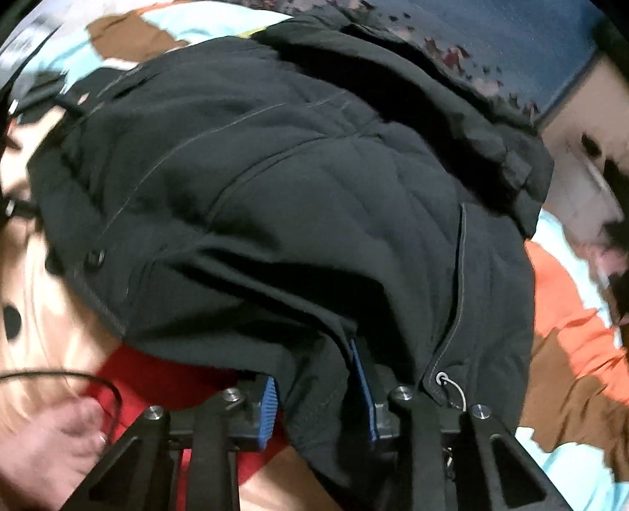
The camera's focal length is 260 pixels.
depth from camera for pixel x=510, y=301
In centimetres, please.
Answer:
Its depth is about 16.0 centimetres.
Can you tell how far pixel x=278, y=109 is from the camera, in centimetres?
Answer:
The depth is 18.9 centimetres.
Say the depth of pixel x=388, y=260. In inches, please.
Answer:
Depth: 5.5 inches.
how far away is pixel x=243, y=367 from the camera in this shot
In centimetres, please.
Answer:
Looks like 10.6 centimetres.
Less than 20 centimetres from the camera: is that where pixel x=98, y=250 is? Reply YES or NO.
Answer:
YES
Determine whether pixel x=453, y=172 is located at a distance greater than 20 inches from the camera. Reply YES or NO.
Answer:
NO
